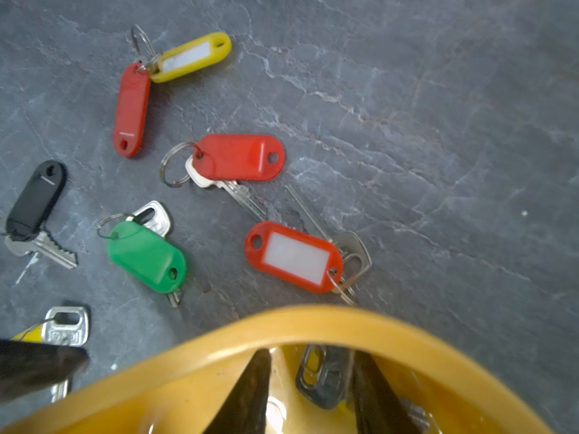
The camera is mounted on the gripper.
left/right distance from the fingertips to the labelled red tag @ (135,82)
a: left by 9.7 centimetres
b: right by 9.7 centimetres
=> a
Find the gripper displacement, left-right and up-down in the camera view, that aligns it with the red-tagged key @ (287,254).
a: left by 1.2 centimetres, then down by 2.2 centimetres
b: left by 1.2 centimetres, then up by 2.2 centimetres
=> b
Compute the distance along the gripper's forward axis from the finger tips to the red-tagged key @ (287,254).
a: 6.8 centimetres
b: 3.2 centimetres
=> b
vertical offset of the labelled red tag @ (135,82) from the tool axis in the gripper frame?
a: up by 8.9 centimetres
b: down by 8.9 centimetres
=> a
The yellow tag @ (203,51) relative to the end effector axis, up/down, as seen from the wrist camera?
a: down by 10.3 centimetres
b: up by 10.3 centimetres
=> b
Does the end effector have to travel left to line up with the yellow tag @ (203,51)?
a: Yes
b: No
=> a
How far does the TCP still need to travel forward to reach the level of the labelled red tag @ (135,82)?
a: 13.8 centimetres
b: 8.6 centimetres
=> b
